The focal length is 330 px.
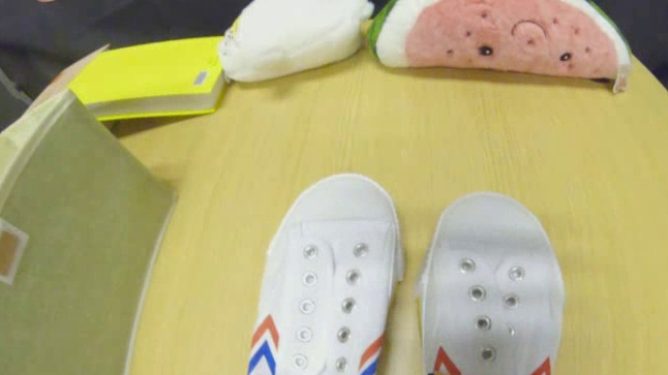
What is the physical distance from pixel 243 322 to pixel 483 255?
170 mm

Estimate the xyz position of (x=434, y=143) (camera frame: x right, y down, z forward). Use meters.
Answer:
(0.089, -0.048, 0.287)

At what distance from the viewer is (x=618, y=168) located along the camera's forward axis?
0.758 ft

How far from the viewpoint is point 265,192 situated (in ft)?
0.944

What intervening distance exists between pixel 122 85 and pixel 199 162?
0.673 ft

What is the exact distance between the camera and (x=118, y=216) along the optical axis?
0.234 metres

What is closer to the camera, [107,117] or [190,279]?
[190,279]

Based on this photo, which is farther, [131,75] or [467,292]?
[131,75]

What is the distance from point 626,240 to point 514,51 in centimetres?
23.0

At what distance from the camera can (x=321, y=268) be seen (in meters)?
0.182

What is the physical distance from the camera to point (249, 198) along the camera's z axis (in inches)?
11.28

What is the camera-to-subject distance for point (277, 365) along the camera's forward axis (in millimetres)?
150

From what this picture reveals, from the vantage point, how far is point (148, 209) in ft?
0.880

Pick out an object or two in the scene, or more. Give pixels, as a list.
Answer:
- wooden table (635, 209)
- storage box (56, 281)

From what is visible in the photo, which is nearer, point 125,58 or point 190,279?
point 190,279

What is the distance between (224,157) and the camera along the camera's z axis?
1.082 ft

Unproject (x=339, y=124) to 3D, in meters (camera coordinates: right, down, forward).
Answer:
(0.005, -0.073, 0.328)

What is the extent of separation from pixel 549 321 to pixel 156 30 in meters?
0.820
